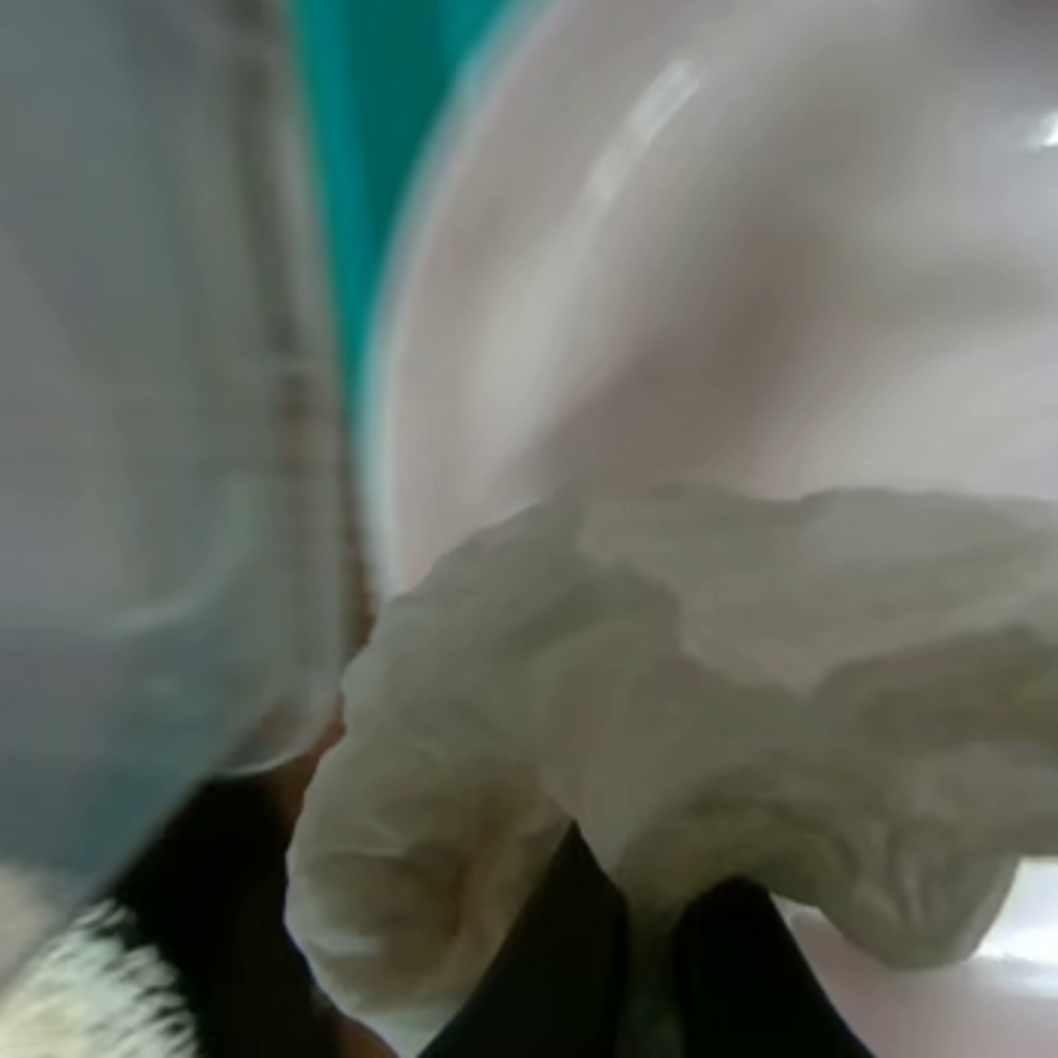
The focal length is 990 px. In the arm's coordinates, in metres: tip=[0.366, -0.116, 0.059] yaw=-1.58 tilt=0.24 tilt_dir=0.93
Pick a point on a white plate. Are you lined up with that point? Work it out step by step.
White plate: at (843, 241)
Where the gripper would land: (722, 625)
Error right in the picture ≈ 0.014 m
Error up in the picture ≈ 0.055 m
Picture right, in the arm's axes = (cos(yaw), sin(yaw)) = (cos(-1.58), sin(-1.58)) = (-0.009, -1.000)
Picture up, in the arm's axes = (-sin(yaw), cos(yaw)) = (1.000, -0.009)
Move = error right · picture right + error up · picture up = 0.014 · (-0.009, -1.000) + 0.055 · (1.000, -0.009) = (0.055, -0.014) m
New position = tip + move = (0.366, -0.116) + (0.055, -0.014) = (0.421, -0.130) m
Distance to move = √(0.055² + (-0.014)²) = 0.057 m
Lined up (within 0.02 m)? 0.057 ≥ 0.02, so no
